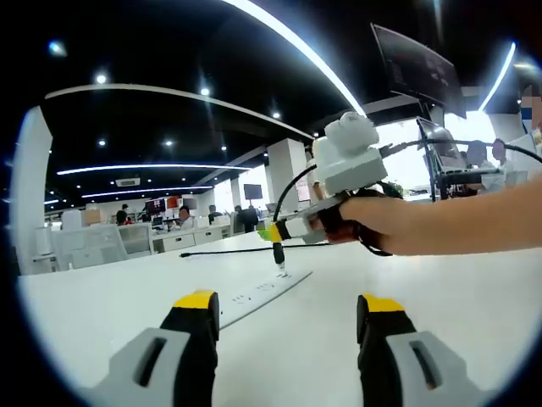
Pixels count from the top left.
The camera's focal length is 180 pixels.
(1) Can you tell if the black USB plug located at (278, 253) is more than 600 mm away from the camera? Answer yes or no.
Solution: No.
(2) For this image, determine the depth of the white port strip located at (262, 292). (in mm)
Solution: About 219 mm.
(3) What's the distance from my viewpoint to the spot at pixel (325, 288) (mm)?
Solution: About 208 mm.
(4) depth from camera for the spot at pixel (318, 357)
(in mm)
Solution: About 94 mm.
(5) distance from camera to the spot at pixel (221, 193) (mm)?
Solution: About 6093 mm.
(6) 530 mm: is the spot at pixel (345, 267) farther than that from the camera? Answer yes or no.
Solution: No.
(7) I'm trying to tell which is farther from the camera, the spot at pixel (173, 264) or the spot at pixel (258, 75).
Solution: The spot at pixel (258, 75).
